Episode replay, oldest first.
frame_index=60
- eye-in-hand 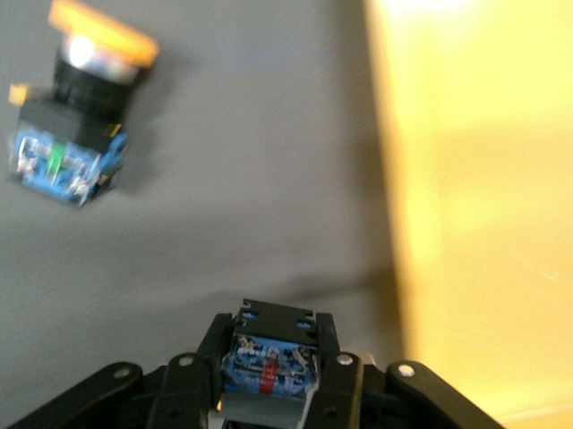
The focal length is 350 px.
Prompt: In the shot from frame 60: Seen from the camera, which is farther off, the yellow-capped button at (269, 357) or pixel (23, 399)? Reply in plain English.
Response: Between the yellow-capped button at (269, 357) and pixel (23, 399), the more distant from the lens is pixel (23, 399).

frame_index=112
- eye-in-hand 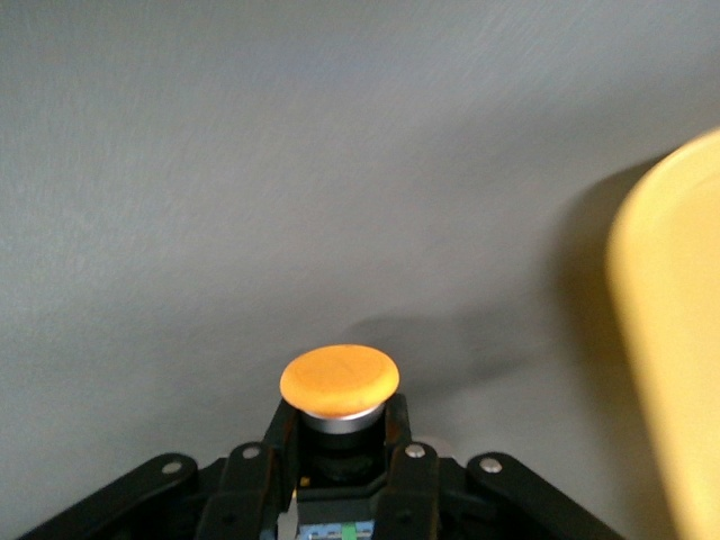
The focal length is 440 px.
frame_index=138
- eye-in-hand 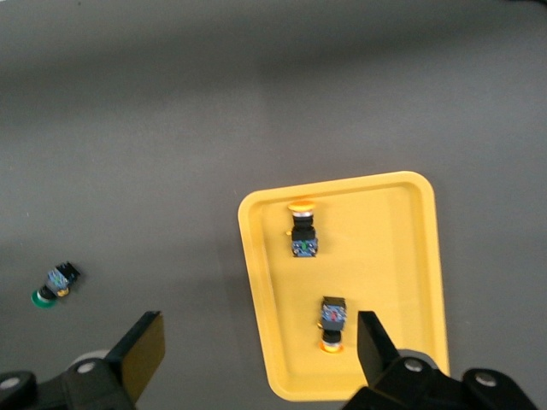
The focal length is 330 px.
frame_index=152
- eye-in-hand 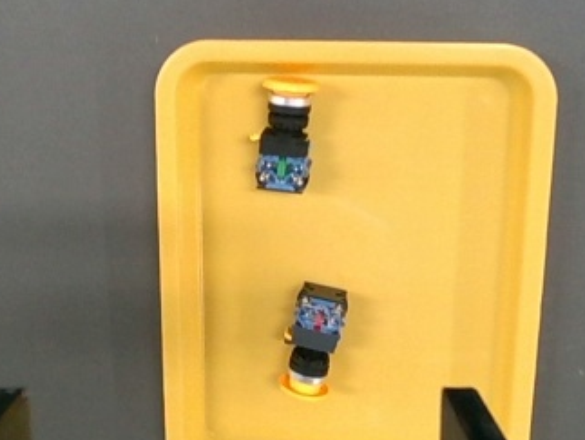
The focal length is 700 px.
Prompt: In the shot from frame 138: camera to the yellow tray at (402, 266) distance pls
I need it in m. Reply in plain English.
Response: Along the camera's viewing axis, the yellow tray at (402, 266) is 0.479 meters out.

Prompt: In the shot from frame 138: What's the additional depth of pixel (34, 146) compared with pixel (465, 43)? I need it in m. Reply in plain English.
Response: With pixel (465, 43) set to zero depth, pixel (34, 146) sits at 0.126 meters.

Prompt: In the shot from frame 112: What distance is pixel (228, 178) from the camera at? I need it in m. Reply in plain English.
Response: Pixel (228, 178) is at a depth of 0.175 meters.

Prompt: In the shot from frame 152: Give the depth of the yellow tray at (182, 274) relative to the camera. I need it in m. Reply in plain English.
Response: The z-distance from the camera to the yellow tray at (182, 274) is 0.512 meters.

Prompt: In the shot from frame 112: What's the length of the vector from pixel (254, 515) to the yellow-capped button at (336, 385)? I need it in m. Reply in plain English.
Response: The 3D distance between pixel (254, 515) and the yellow-capped button at (336, 385) comes to 0.052 meters.

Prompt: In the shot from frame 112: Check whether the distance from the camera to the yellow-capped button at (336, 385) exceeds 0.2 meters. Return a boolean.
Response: false

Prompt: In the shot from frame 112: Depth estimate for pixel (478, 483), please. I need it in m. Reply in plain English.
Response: The picture puts pixel (478, 483) at a depth of 0.104 meters.

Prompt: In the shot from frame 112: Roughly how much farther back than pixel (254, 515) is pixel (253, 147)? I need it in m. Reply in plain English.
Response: Subtracting the depth of pixel (254, 515) from that of pixel (253, 147) gives 0.085 meters.

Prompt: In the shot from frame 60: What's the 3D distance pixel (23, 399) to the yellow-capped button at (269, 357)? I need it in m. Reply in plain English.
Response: The distance from pixel (23, 399) to the yellow-capped button at (269, 357) is 0.182 meters.

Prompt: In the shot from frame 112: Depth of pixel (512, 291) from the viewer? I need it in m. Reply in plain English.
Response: Along the camera's viewing axis, pixel (512, 291) is 0.187 meters out.

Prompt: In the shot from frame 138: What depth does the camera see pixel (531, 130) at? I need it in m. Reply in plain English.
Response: Along the camera's viewing axis, pixel (531, 130) is 0.423 meters out.

